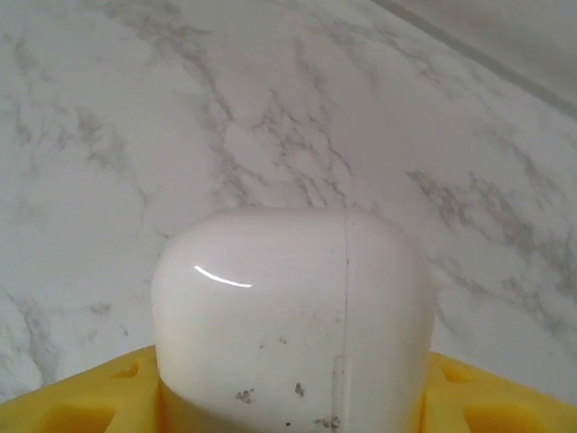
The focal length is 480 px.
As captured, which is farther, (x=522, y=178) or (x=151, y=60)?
(x=151, y=60)

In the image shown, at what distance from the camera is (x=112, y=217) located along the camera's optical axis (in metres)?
0.386

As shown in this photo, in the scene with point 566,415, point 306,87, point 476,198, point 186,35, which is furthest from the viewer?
point 186,35

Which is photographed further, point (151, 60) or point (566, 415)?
point (151, 60)

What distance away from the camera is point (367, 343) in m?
0.069

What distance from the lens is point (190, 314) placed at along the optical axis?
0.072 meters

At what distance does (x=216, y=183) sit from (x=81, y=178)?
0.115 metres

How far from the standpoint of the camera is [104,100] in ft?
1.472

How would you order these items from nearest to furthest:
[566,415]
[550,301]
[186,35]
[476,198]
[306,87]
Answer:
[566,415] < [550,301] < [476,198] < [306,87] < [186,35]

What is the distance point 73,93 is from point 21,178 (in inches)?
4.01

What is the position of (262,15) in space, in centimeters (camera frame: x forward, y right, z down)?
(52.0, -2.9, -22.5)

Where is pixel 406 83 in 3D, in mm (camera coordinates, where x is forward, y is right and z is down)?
(475, 120, -135)

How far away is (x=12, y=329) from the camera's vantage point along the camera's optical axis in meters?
0.339

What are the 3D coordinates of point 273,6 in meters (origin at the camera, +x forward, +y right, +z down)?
(0.529, -0.017, -0.239)

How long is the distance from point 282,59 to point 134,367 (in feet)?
1.461

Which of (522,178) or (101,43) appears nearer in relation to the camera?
(522,178)

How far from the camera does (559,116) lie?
0.460m

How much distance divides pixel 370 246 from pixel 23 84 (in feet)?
1.602

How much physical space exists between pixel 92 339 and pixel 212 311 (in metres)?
0.304

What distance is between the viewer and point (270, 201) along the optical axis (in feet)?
1.310

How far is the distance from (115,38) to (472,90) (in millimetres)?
375

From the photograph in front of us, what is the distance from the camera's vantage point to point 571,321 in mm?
356

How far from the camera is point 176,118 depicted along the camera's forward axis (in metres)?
0.441
